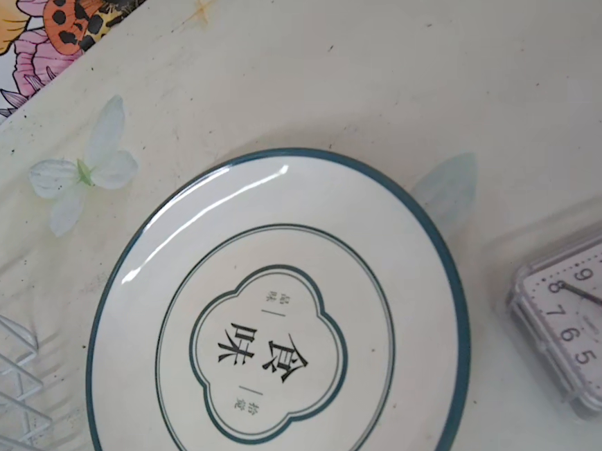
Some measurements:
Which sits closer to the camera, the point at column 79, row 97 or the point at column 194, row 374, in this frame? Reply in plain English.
The point at column 194, row 374 is closest.

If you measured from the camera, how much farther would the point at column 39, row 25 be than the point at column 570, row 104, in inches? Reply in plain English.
About 6.0 inches.

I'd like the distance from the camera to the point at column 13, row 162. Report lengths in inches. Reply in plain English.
The camera is 15.7 inches from the point at column 13, row 162.

